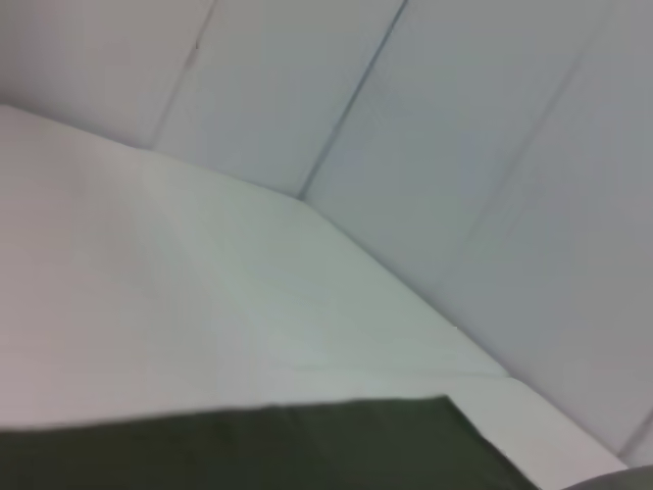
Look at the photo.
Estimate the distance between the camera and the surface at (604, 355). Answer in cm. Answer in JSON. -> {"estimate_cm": 93.0}
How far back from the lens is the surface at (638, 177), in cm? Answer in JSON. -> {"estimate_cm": 94.2}
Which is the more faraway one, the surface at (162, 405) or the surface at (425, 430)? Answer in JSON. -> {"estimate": "surface at (425, 430)"}
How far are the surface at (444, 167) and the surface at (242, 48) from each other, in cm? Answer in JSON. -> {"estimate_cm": 42.3}
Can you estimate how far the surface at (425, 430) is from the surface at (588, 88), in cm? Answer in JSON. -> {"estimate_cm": 67.7}
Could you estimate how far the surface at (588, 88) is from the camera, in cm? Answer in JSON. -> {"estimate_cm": 101.6}
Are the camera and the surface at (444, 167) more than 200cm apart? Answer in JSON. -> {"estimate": false}
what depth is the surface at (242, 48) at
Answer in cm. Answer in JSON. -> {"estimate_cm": 107.7}
